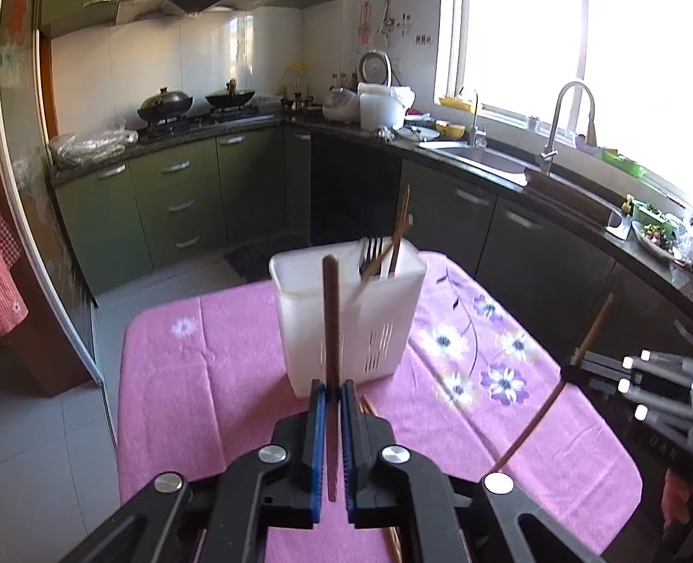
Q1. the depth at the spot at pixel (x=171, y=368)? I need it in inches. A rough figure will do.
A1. Approx. 15 in.

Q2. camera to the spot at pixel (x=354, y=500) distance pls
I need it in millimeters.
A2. Approx. 64 mm.

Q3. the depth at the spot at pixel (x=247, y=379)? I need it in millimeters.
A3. Approx. 378 mm.

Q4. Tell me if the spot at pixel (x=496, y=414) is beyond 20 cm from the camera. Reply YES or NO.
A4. YES.

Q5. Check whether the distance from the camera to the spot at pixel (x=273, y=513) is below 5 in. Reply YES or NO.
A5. YES.

